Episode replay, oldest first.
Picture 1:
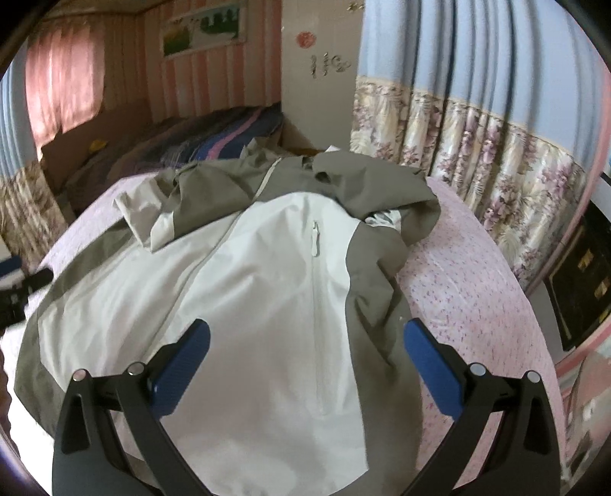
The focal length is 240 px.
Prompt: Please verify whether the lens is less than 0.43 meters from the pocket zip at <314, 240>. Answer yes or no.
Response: Yes.

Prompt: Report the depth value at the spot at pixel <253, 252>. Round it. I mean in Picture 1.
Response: ~0.28 meters.

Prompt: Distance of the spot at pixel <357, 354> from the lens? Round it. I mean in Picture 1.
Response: ~0.18 meters.

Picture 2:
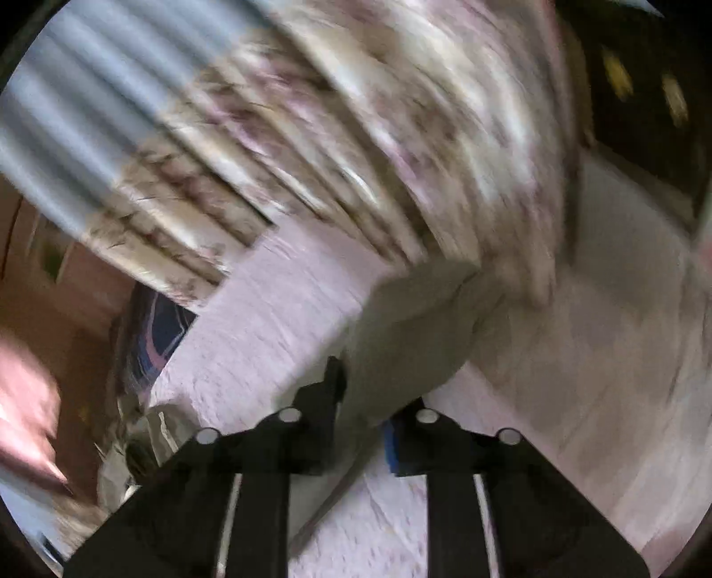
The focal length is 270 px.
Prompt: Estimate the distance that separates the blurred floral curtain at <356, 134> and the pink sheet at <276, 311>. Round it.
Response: ~0.27 meters.

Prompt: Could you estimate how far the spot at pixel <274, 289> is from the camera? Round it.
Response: ~0.28 meters.

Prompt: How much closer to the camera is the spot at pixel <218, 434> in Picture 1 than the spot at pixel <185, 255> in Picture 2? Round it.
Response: 0.20 meters.

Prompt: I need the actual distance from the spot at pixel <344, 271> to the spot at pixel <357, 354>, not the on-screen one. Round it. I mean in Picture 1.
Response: ~0.11 meters.

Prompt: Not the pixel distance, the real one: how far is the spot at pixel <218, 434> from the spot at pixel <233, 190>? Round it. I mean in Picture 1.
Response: ~0.37 meters.

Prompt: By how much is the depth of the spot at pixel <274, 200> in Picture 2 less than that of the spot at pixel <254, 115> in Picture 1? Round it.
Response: 1.74 meters.

